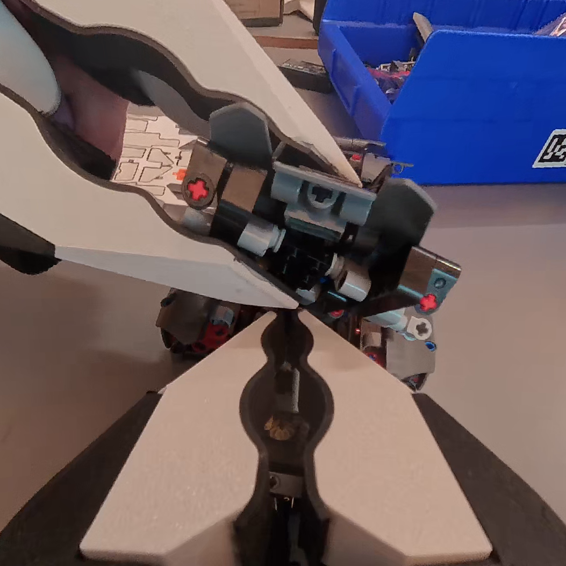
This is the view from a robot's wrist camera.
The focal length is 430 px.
The front-to-back separation from the point at (349,221) back to the point at (55,307) is 12.4 centimeters.
The point at (551,68) sits 29.4 centimeters from the camera.
The point at (464,9) has a depth from the camera of 45.9 centimeters.
